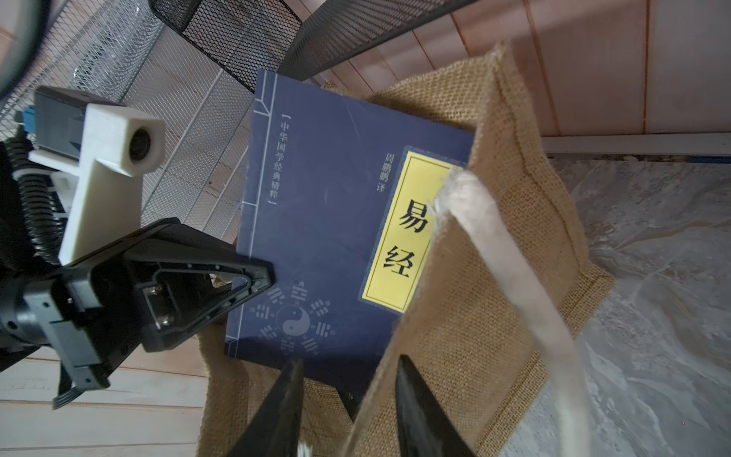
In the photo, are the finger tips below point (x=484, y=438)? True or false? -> False.
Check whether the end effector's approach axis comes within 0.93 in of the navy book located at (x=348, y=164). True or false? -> false
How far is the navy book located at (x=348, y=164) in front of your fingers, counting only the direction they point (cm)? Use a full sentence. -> Depth-wise, along the approach, the navy book located at (x=348, y=164) lies in front of the fingers by 6.6 cm.
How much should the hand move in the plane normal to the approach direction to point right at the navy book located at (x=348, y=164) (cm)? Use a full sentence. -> It's 0.3 cm left and 5.6 cm up in the gripper's frame.
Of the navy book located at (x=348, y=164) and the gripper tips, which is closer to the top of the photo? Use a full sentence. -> The navy book located at (x=348, y=164) is nearer the top of the photo than the gripper tips.
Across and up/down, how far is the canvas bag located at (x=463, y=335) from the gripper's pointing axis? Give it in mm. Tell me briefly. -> Go 67 mm right and 37 mm down.
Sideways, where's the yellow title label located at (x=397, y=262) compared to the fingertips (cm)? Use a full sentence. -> The left-right offset of the yellow title label located at (x=397, y=262) with respect to the end effector is 2.4 cm right.
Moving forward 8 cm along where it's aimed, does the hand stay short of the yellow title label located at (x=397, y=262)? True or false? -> false
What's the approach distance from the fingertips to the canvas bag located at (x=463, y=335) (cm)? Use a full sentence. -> The approach-axis offset between the TCP and the canvas bag located at (x=463, y=335) is 4.9 cm.
